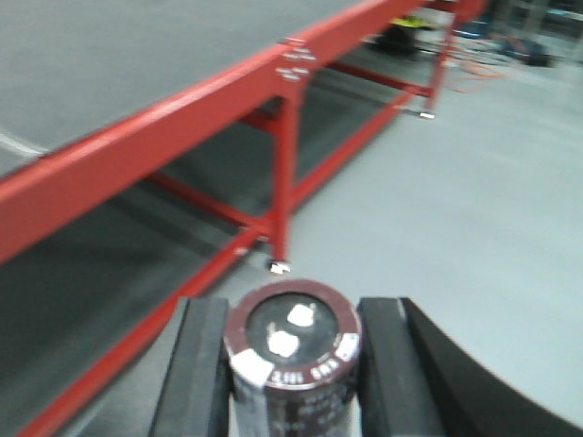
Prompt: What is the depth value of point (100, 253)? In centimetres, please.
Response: About 155.0 cm

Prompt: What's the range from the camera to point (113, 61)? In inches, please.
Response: About 36.9 in

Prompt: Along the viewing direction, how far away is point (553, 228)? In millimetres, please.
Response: About 1718 mm

